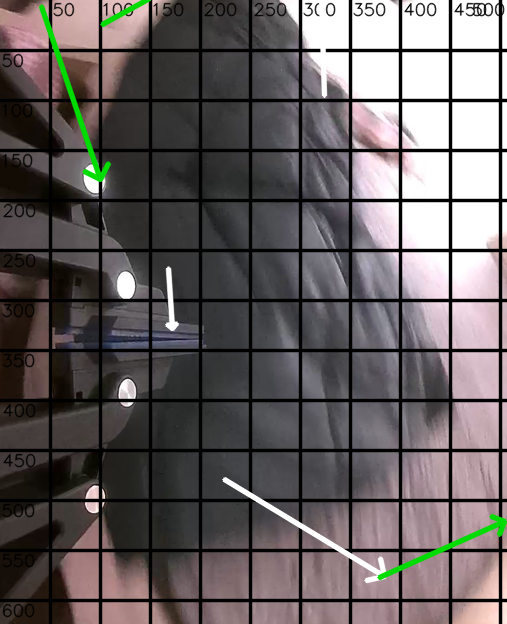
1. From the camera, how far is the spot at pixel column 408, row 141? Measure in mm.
1756 millimeters
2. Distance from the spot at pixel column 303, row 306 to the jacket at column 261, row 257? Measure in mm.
46 millimeters
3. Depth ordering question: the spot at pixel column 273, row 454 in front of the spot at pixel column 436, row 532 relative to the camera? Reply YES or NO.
YES
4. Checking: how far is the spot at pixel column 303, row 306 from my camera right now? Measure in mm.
240 millimeters
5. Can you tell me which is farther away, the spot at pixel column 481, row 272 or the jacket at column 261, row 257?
the spot at pixel column 481, row 272
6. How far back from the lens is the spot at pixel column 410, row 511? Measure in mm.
216 millimeters
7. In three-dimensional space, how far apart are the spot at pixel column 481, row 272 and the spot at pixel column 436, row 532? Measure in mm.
993 millimeters
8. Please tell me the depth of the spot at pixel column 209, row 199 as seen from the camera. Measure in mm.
239 millimeters
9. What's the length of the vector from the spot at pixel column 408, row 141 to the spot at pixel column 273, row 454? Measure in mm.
2163 millimeters
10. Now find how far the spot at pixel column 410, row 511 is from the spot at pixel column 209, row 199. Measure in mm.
289 millimeters
